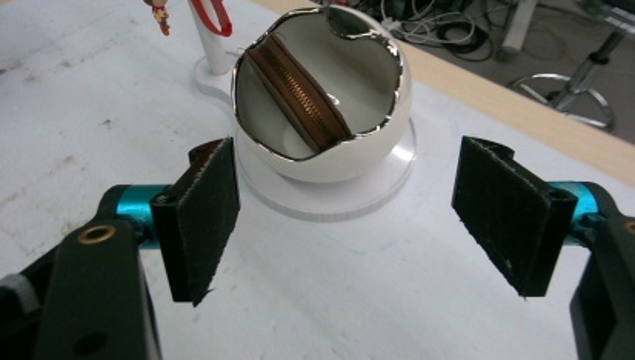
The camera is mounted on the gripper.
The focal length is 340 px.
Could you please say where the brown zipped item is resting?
It is inside the white rounded bowl with the silver rim.
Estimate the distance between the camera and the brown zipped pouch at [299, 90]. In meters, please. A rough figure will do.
0.21
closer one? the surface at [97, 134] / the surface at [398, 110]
surface at [398, 110]
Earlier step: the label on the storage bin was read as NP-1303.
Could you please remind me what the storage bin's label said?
It said NP-1303.
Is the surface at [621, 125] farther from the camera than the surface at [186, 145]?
yes
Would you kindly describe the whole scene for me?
Two black gripper jaws with teal parts reach in from either side over a table. Between and beyond them, a white rounded bowl with a shiny silver rim holds a brown item with a zip and sits on a clear round base. Behind it are a white stand with something red hanging from it, some cables and the metal base of a chair or stool on the floor.
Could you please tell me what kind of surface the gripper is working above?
It is above a white, slightly marked tabletop with a light wood-coloured edge.
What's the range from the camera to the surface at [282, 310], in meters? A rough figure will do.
0.24
